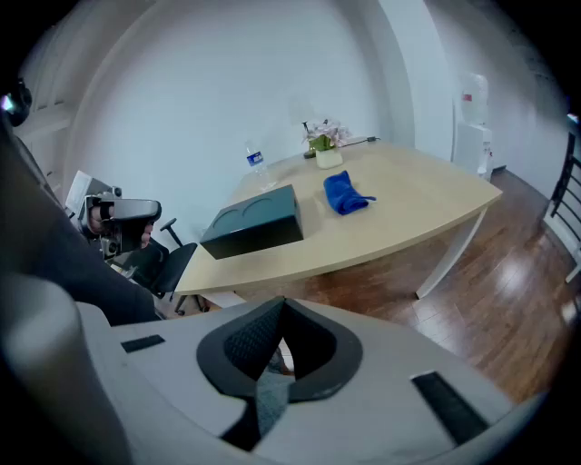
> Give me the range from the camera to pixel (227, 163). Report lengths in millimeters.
1019
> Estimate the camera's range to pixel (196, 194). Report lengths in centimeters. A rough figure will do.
117
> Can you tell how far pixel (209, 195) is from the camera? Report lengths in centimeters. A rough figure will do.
118
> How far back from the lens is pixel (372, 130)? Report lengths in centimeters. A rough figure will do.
86
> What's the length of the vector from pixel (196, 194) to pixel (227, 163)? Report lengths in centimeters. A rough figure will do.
46
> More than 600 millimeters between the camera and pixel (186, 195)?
yep
